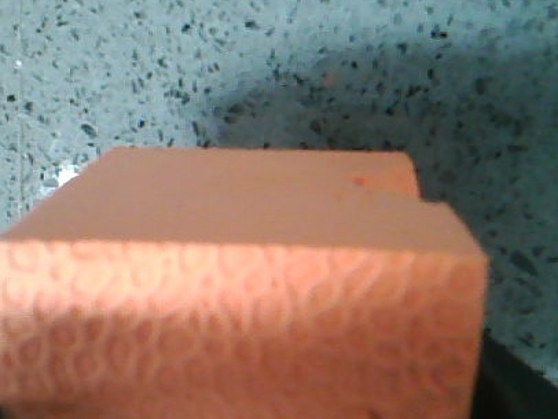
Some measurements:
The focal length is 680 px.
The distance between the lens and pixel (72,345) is eight centimetres.
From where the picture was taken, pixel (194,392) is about eight centimetres away.
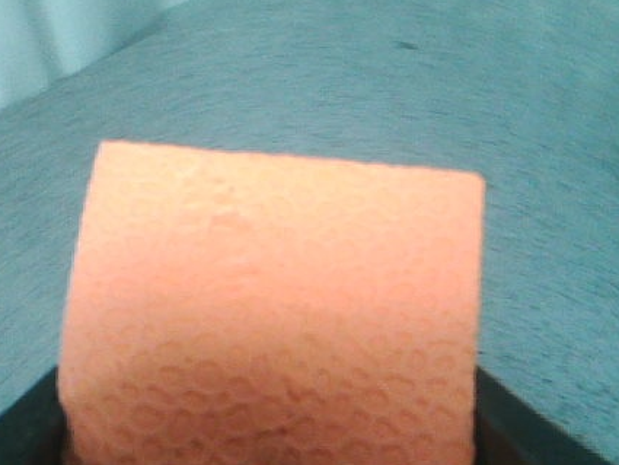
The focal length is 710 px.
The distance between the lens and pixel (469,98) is forty-three centimetres.
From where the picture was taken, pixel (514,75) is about forty-four centimetres away.
